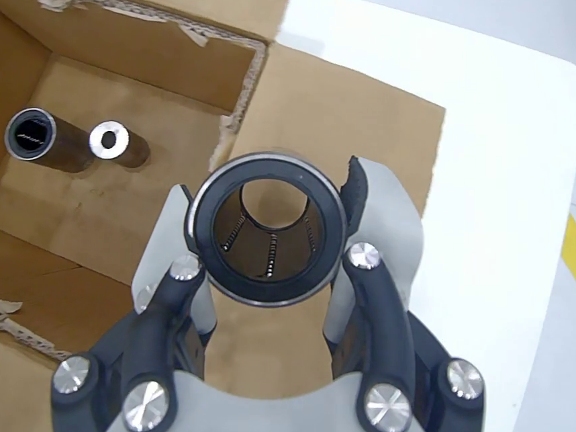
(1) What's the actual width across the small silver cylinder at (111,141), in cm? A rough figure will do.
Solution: 3 cm
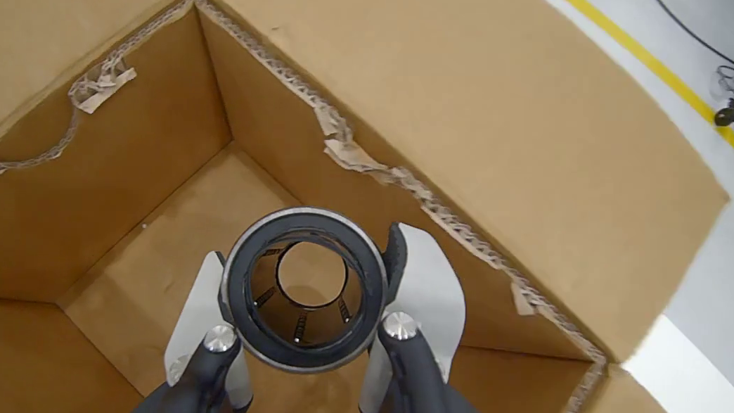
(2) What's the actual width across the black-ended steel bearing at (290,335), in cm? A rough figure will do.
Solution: 5 cm
